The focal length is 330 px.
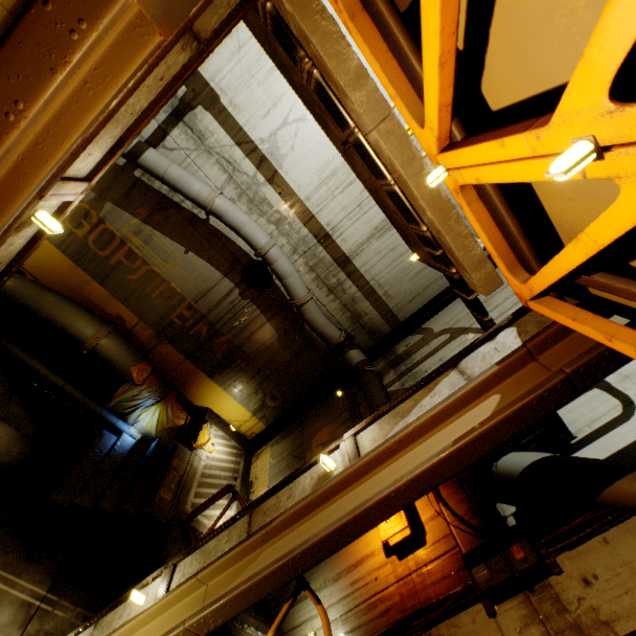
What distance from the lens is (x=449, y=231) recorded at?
326 centimetres

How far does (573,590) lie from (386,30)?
5.41 m

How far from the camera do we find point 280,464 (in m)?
9.09

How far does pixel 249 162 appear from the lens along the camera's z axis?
811cm

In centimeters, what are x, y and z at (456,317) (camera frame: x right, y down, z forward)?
(355, 0, 864)

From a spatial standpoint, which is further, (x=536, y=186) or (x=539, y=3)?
(x=536, y=186)

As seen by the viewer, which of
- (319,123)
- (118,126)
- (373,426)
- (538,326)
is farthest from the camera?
(319,123)

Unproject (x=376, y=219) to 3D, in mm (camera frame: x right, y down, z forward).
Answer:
(1504, -2565, 8810)

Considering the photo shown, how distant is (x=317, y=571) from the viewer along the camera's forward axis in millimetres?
5897

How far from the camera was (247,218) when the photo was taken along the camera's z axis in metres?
7.50

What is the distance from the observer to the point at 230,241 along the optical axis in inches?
343

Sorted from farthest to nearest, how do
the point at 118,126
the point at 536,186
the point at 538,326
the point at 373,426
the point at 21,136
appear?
1. the point at 373,426
2. the point at 538,326
3. the point at 118,126
4. the point at 536,186
5. the point at 21,136

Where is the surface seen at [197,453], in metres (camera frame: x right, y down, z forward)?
(-3.17, 3.56, 8.65)

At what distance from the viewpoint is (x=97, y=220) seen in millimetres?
8282

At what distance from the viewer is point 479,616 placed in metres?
3.98

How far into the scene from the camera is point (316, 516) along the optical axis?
3223mm

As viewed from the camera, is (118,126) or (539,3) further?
(118,126)

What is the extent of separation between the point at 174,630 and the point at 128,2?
4.74 m

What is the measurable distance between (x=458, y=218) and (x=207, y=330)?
7830 millimetres

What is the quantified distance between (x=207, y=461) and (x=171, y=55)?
8769mm

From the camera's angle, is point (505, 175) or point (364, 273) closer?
point (505, 175)

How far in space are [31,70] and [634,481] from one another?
584cm

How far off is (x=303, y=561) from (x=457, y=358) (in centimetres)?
242
